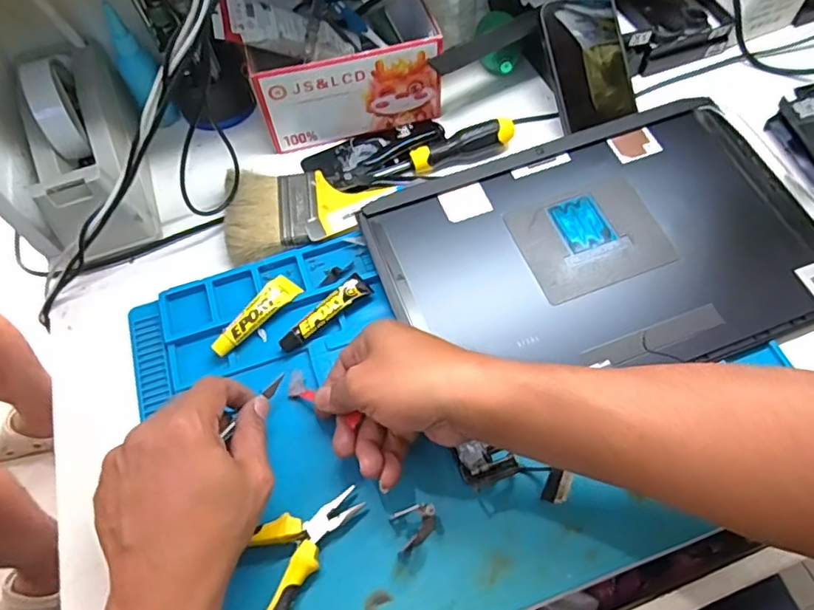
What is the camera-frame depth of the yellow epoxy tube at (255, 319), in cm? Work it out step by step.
Edge pixels: (211, 349), (293, 281)
Actual size across the line of sight ~ 8.6 cm
Size in pixels = sqrt((293 - 211)**2 + (349 - 281)**2) = 107 px
Focal length ~ 560 px
Distance = focal length * actual size / size in pixels = 560 * 8.6 / 107 = 45.0 cm
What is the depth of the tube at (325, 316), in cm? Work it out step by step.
Edge pixels: (279, 345), (365, 282)
Actual size across the line of sight ~ 8.7 cm
Size in pixels = sqrt((365 - 279)**2 + (345 - 282)**2) = 107 px
Distance = focal length * actual size / size in pixels = 560 * 8.7 / 107 = 45.5 cm
